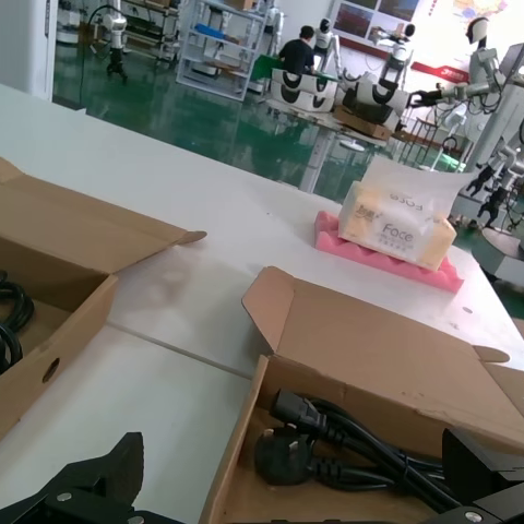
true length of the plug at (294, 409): 41 millimetres
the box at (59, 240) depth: 395 millimetres
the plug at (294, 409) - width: 19 millimetres
